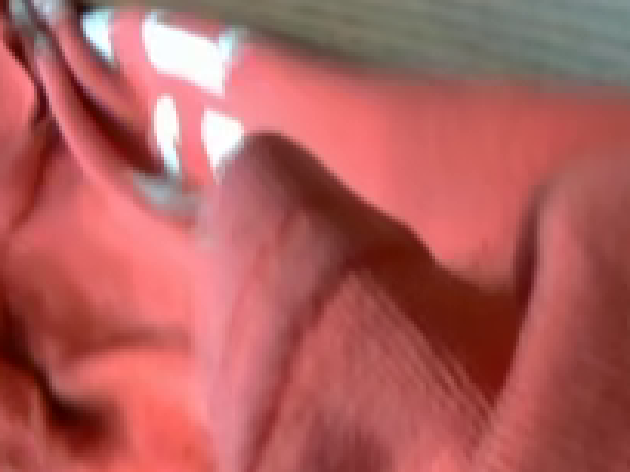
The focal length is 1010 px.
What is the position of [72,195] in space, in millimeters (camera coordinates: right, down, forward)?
(-63, -11, 275)

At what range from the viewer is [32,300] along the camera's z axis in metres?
0.294

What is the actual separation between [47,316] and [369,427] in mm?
219

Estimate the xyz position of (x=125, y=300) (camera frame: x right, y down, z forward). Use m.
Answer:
(-0.044, 0.016, 0.244)

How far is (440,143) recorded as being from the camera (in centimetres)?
12.9

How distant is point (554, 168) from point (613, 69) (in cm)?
1.3

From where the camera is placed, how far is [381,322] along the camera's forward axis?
0.079 metres

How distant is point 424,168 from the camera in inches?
5.15

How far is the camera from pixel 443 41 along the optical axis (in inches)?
5.29

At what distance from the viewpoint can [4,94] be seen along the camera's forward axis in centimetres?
28.3

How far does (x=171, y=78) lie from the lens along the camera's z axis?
0.203 metres

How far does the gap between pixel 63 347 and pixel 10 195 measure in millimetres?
49

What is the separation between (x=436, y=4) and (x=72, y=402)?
0.548 feet

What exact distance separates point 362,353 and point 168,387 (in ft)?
0.465

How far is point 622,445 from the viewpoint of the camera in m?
0.065

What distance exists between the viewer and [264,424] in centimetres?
8.7

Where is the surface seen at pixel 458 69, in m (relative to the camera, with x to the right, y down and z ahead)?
(0.019, -0.022, 0.131)
